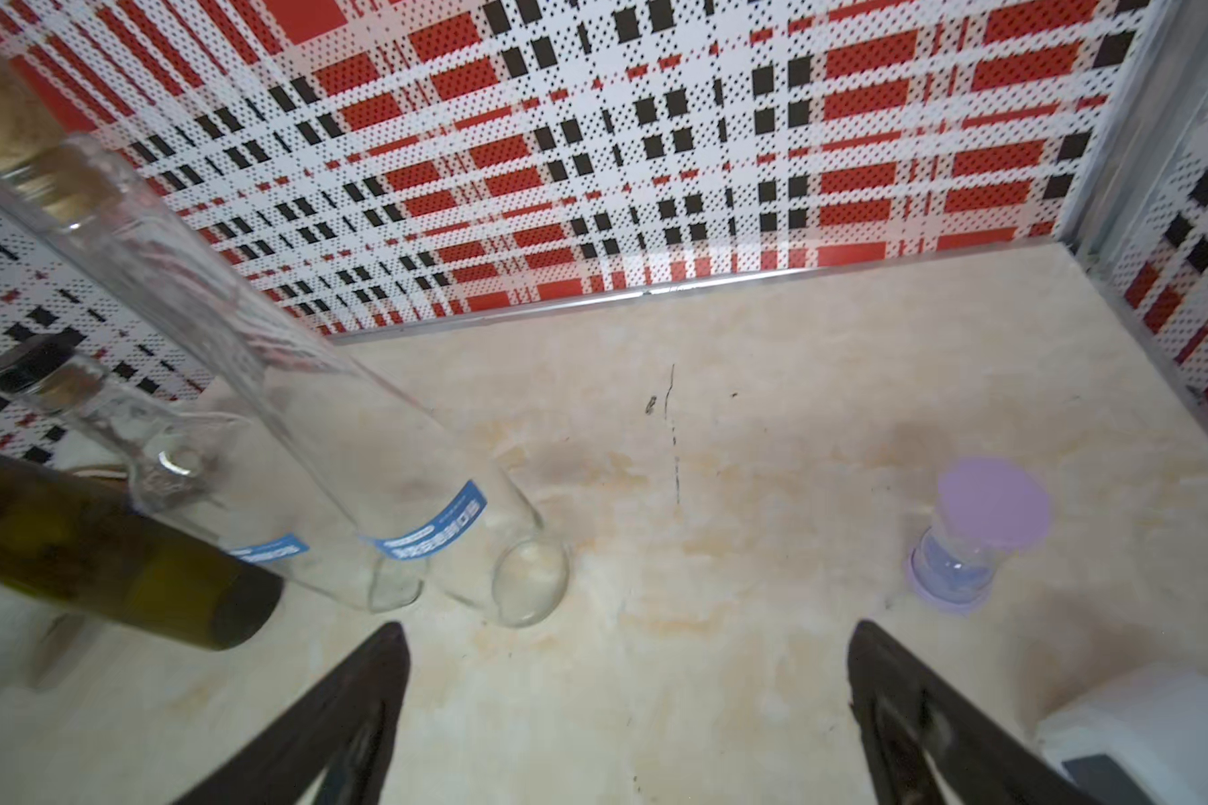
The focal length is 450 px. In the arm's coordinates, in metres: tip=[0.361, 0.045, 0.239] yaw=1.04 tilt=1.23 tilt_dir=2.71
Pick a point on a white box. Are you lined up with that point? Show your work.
White box: pixel (1156, 724)
Going straight down, the gripper lands at: (730, 779)
Offset right in the picture ≈ 0.171 m
Offset up in the picture ≈ 0.007 m
Picture right, in the arm's axes = (cos(yaw), sin(yaw)) = (cos(1.04), sin(1.04)) = (0.506, 0.862)
Picture up, in the arm's axes = (-sin(yaw), cos(yaw)) = (-0.862, 0.506)
Move = offset right × picture right + offset up × picture up = 0.171 × (0.506, 0.862) + 0.007 × (-0.862, 0.506) = (0.080, 0.151) m
Target = tip + move = (0.361, 0.045) + (0.080, 0.151) = (0.441, 0.196) m
Distance to move = √(0.080² + 0.151²) = 0.171 m
Lined up (within 0.02 m)? 0.171 ≥ 0.02, so no
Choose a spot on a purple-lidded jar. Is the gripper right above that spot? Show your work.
Purple-lidded jar: pixel (976, 536)
Going straight down, the gripper lands at: (730, 779)
Offset right in the picture ≈ 0.135 m
Offset up in the picture ≈ 0.074 m
Picture right, in the arm's axes = (cos(yaw), sin(yaw)) = (cos(1.04), sin(1.04)) = (0.506, 0.862)
Picture up, in the arm's axes = (-sin(yaw), cos(yaw)) = (-0.862, 0.506)
Move = offset right × picture right + offset up × picture up = 0.135 × (0.506, 0.862) + 0.074 × (-0.862, 0.506) = (0.005, 0.154) m
Target = tip + move = (0.361, 0.045) + (0.005, 0.154) = (0.366, 0.199) m
Distance to move = √(0.005² + 0.154²) = 0.154 m
Lined up (within 0.02 m)? 0.154 ≥ 0.02, so no
